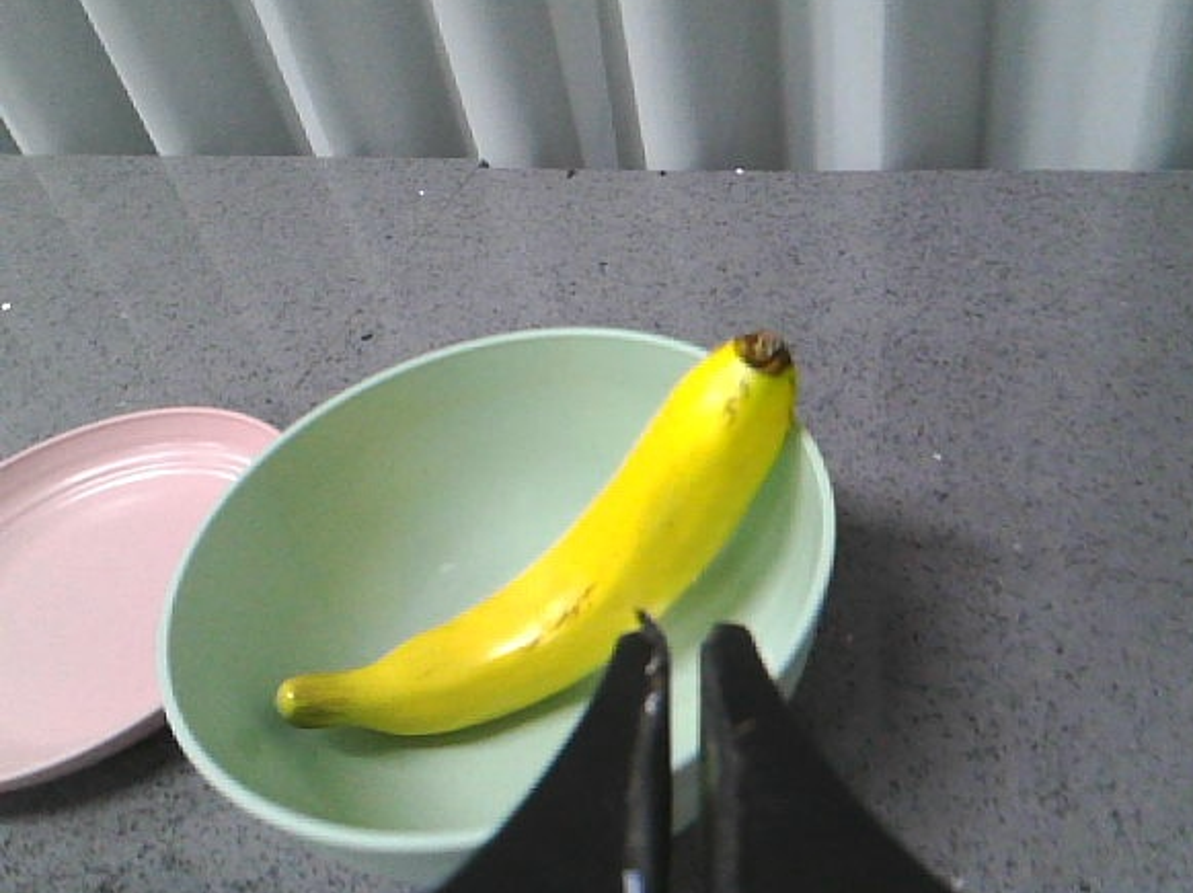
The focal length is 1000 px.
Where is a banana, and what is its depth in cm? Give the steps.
Position in the image: (664, 516)
Edge pixels: (371, 727), (794, 402)
Apparent size = sqrt((794 - 371)**2 + (727 - 402)**2) = 533 px
Physical size ~ 16.6 cm
Depth = focal length * physical size / apparent size = 1000 * 16.6 / 533 = 31.1 cm
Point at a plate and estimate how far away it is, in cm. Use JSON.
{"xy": [107, 501], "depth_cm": 47.8}
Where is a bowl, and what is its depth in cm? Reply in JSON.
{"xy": [432, 479], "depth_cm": 38.2}
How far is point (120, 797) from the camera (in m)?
0.36
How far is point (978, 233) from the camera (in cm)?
55.3
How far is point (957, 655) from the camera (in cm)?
35.3
